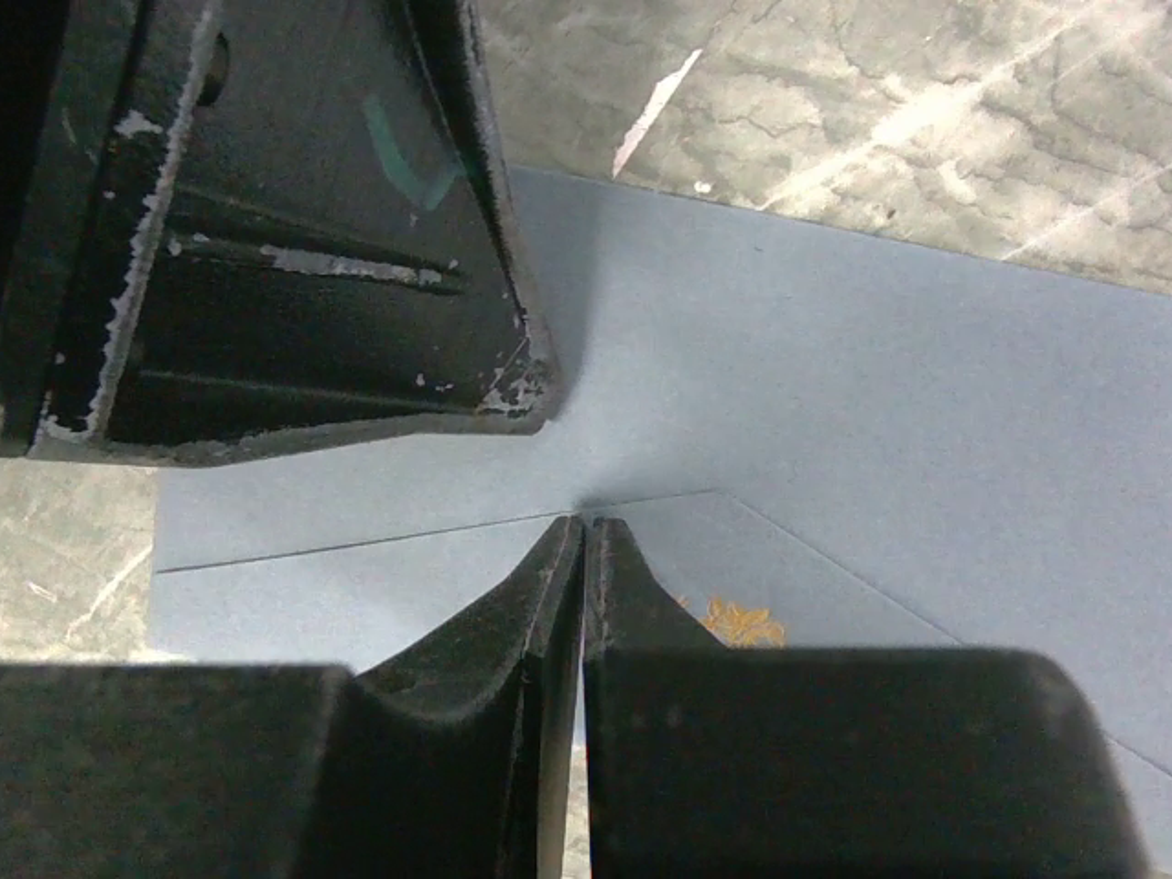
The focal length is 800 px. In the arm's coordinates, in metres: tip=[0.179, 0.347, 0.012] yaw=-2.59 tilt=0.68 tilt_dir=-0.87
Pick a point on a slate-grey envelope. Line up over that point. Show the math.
Slate-grey envelope: pixel (964, 403)
Where the gripper would land: (592, 526)
Gap right in the image ≈ 0.068 m
Gap up in the image ≈ 0.025 m
Image right, in the arm's axes = (cos(yaw), sin(yaw)) = (cos(-2.59), sin(-2.59)) = (-0.852, -0.524)
Image up, in the arm's axes = (-sin(yaw), cos(yaw)) = (0.524, -0.852)
Move = gap right × image right + gap up × image up = 0.068 × (-0.852, -0.524) + 0.025 × (0.524, -0.852) = (-0.045, -0.057) m
Target = tip + move = (0.179, 0.347) + (-0.045, -0.057) = (0.134, 0.290) m
Distance to move = √((-0.045)² + (-0.057)²) = 0.073 m
Lined up already (within 0.02 m)? 0.073 ≥ 0.02, so no
